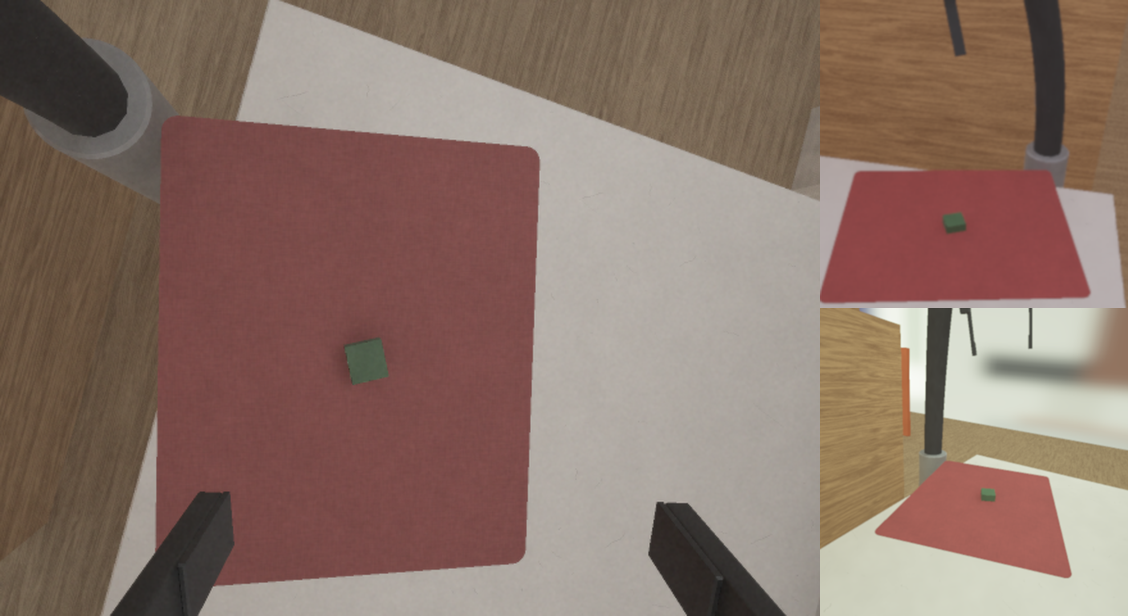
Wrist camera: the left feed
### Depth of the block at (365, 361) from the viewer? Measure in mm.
403 mm.

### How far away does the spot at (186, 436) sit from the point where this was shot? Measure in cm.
40 cm.

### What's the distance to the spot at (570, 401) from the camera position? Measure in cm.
46 cm.

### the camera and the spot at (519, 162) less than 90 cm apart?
Yep.

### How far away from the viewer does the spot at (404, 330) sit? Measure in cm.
42 cm.

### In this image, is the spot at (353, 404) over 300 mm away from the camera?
Yep.

